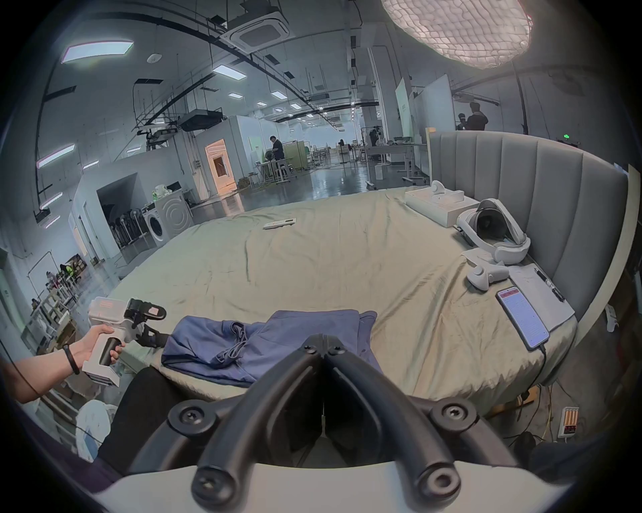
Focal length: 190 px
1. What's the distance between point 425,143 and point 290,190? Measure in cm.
317.4
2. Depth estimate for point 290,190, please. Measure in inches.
170.0
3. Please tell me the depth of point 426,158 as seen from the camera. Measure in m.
3.254
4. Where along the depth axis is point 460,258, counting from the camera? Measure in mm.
432
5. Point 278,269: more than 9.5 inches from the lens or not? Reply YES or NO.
YES
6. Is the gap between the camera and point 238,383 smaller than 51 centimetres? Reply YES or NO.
YES
